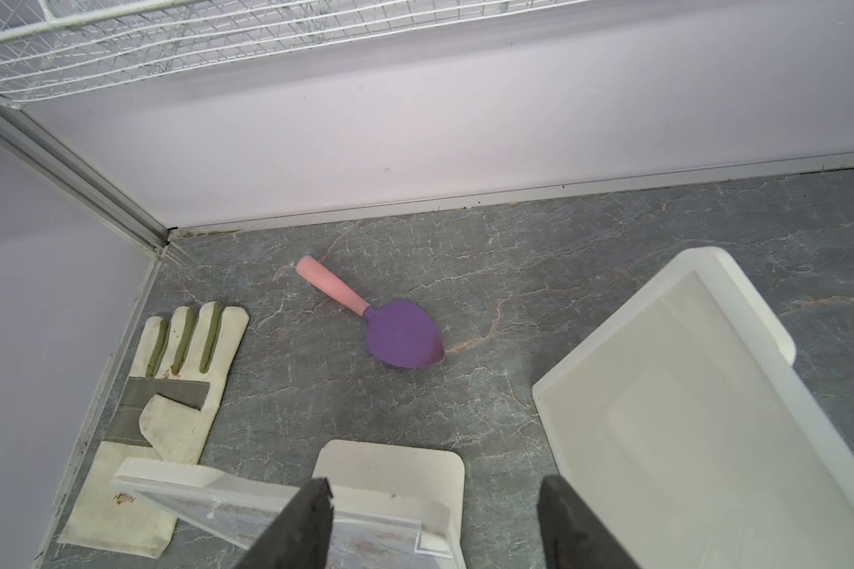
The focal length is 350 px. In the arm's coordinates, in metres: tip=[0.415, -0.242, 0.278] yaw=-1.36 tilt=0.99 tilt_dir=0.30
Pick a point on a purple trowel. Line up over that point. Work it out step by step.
Purple trowel: at (401, 333)
Going straight down, the gripper lands at: (464, 507)
Error right in the picture ≈ -0.062 m
Error up in the picture ≈ 0.165 m
Picture right, in the arm's axes = (cos(yaw), sin(yaw)) = (cos(-1.36), sin(-1.36)) = (0.209, -0.978)
Picture up, in the arm's axes = (-sin(yaw), cos(yaw)) = (0.978, 0.209)
Move = error right · picture right + error up · picture up = -0.062 · (0.209, -0.978) + 0.165 · (0.978, 0.209) = (0.148, 0.095) m
Target = tip + move = (0.415, -0.242) + (0.148, 0.095) = (0.563, -0.147) m
Distance to move = √(0.148² + 0.095²) = 0.176 m
Lined up already (within 0.02 m)? 0.176 ≥ 0.02, so no
